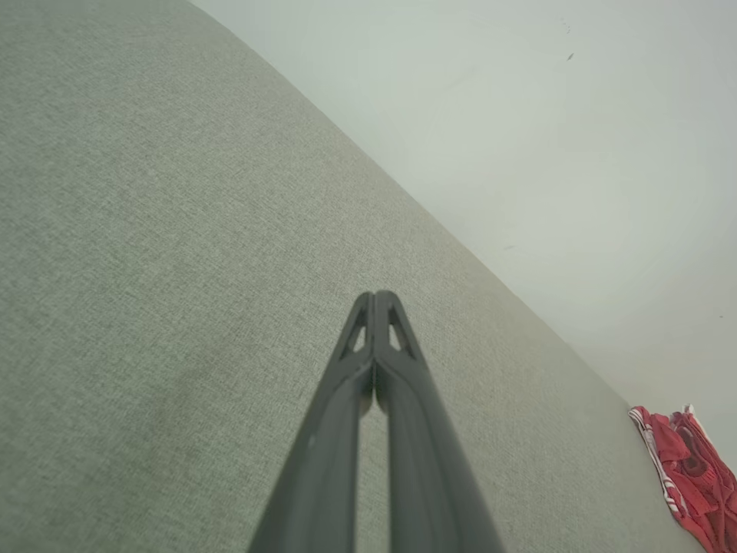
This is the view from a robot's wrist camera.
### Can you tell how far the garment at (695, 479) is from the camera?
roughly 48.7 cm

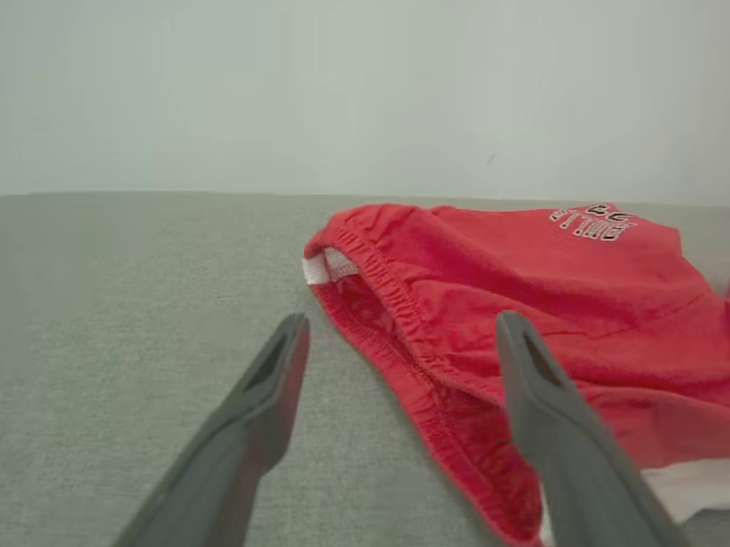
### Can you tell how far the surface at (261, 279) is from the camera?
roughly 31.9 cm

